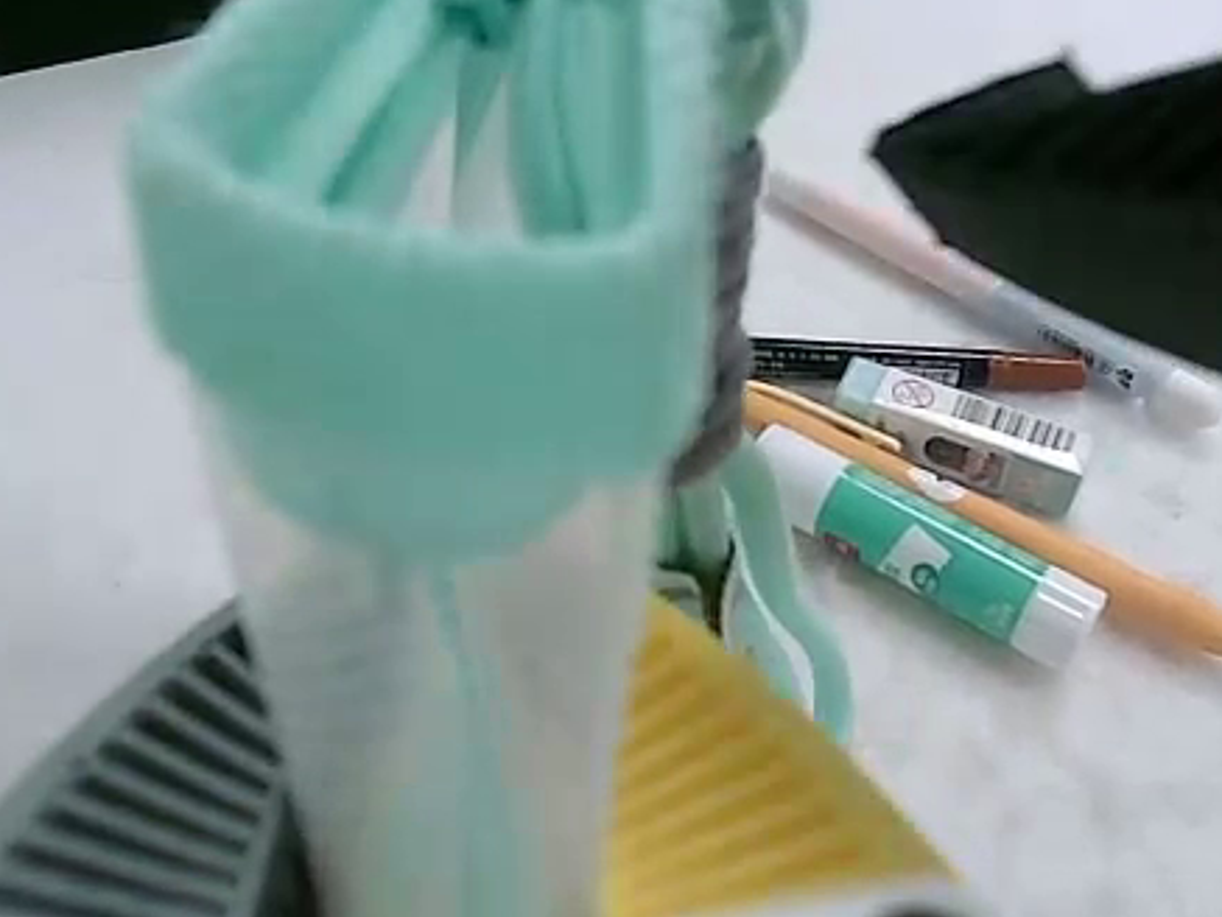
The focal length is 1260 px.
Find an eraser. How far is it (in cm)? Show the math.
Pixel: (963, 429)
Edge pixels: (943, 472), (975, 395)
Size in pixels = √((975 − 943)² + (472 − 395)²) = 83 px
True size ≈ 2.0 cm
Depth = focal length × true size ÷ size in pixels = 1260 × 2.0 ÷ 83 = 30.4 cm
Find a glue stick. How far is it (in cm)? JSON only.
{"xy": [921, 552], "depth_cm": 27.4}
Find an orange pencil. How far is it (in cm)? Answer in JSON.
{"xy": [1150, 602], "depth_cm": 26.8}
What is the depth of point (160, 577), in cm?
29.7
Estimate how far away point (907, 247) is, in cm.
35.9
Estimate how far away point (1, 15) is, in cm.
61.0
